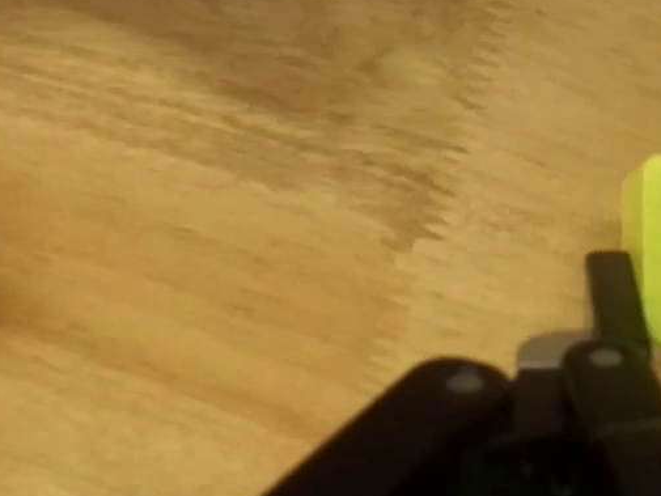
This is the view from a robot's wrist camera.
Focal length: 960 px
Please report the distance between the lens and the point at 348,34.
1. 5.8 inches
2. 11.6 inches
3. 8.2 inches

3

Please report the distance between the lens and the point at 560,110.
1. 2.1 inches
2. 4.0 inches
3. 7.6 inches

3

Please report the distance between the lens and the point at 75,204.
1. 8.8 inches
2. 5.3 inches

1

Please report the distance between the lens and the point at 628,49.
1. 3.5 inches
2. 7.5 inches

2

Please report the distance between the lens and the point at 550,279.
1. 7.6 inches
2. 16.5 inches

1

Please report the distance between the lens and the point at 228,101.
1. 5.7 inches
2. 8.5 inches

2

